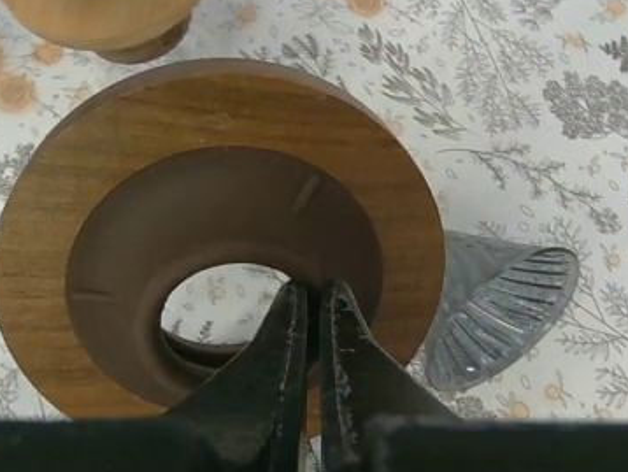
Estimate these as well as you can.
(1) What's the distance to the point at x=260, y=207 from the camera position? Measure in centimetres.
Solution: 13.8 centimetres
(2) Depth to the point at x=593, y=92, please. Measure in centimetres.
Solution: 48.0 centimetres
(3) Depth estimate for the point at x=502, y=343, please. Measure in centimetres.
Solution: 43.3 centimetres
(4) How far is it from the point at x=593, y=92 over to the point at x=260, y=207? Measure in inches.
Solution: 16.2 inches
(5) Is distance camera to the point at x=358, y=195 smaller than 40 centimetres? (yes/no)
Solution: Yes
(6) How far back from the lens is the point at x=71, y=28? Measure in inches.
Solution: 13.3 inches
